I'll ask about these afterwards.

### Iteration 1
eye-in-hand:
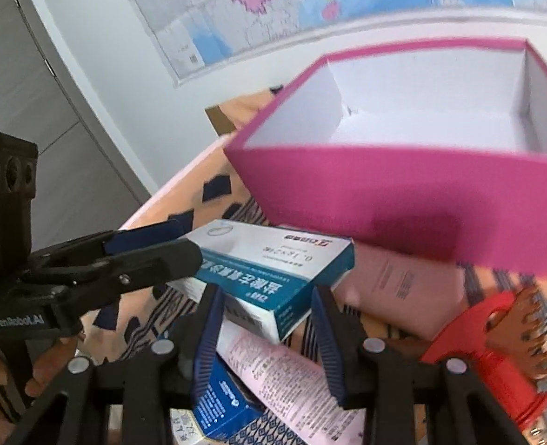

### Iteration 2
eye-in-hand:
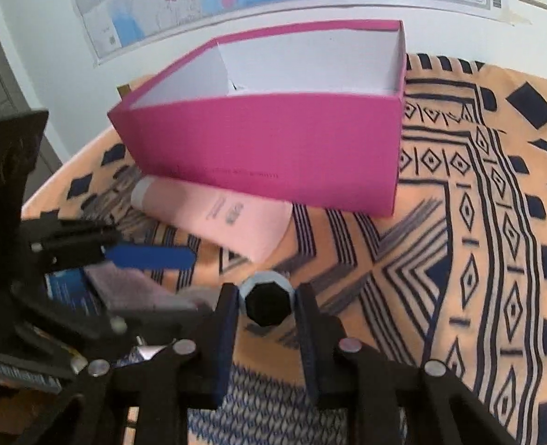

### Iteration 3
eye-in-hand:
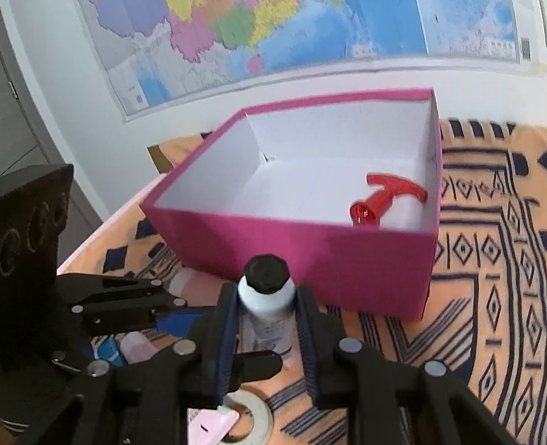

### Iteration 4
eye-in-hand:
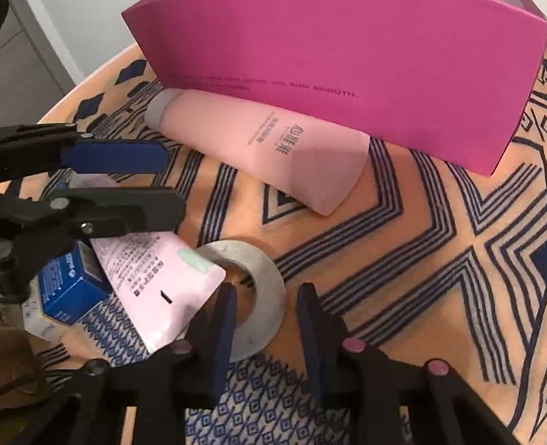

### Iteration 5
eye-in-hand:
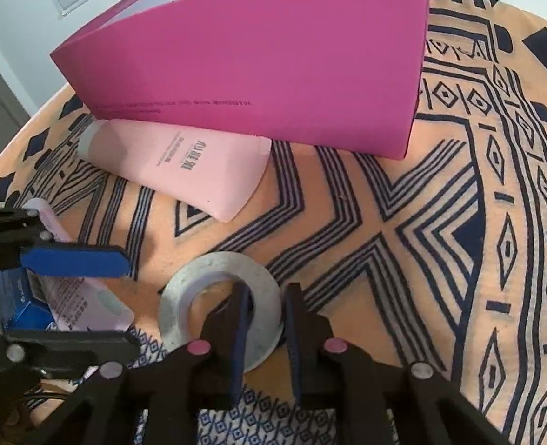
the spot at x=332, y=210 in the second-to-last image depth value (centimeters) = 14.6
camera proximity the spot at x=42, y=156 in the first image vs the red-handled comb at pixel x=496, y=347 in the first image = red-handled comb at pixel x=496, y=347 in the first image
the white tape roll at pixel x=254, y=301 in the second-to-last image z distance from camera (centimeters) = 13.0
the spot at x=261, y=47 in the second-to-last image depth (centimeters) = 15.0
